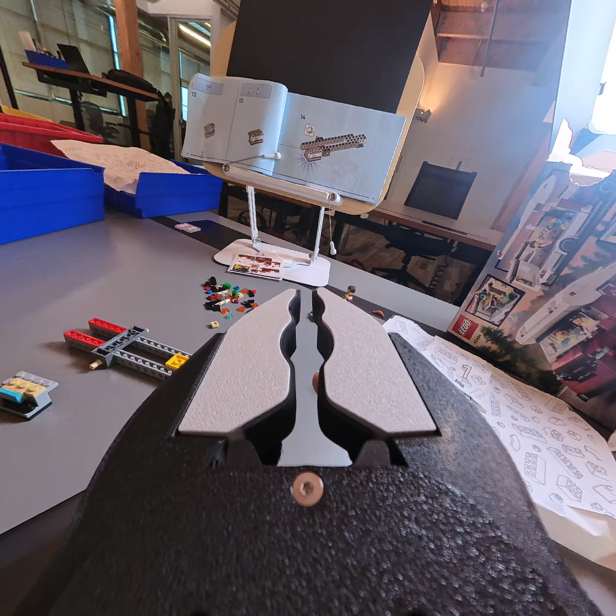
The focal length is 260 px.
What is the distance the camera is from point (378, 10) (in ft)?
1.199

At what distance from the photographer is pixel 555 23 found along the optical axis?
3.522 meters

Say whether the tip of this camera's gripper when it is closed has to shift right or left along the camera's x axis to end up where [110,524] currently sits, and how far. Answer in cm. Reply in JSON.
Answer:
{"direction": "left", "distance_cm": 3.6}

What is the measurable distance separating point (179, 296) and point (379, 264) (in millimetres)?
2996

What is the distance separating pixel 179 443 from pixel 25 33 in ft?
14.387

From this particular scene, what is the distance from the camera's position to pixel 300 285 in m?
0.479

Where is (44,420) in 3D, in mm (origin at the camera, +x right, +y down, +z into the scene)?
(-196, 84, 192)

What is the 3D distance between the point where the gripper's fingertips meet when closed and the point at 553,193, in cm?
37.0

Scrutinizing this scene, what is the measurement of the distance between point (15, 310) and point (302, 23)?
540 mm

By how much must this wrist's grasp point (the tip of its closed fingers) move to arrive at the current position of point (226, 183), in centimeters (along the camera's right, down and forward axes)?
(-66.2, -100.4, 196.0)

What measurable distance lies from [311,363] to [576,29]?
1.745 ft

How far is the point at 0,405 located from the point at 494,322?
540 millimetres

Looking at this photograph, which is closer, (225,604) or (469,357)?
(225,604)

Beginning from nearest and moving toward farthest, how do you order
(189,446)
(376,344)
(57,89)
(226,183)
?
(189,446) → (376,344) → (226,183) → (57,89)

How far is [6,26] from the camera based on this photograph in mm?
3975

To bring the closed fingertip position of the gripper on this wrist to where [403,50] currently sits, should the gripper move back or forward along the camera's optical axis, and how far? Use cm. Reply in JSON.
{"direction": "forward", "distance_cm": 22.3}

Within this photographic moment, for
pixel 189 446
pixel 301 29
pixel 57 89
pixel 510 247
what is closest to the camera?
pixel 189 446

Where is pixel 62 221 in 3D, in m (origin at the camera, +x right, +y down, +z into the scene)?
(-0.438, -0.154, 0.460)

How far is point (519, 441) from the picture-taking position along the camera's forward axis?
25.9 centimetres

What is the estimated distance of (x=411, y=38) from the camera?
36.3 cm

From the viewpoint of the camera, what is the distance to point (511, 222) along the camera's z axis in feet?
1.155

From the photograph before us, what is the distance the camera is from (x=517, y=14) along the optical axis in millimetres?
3682

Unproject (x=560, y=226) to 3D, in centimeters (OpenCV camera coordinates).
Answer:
(30.8, -9.9, 31.5)

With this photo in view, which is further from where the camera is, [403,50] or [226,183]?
[226,183]

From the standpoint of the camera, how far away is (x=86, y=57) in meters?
4.696

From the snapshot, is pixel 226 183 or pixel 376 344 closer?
pixel 376 344

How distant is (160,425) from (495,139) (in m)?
6.738
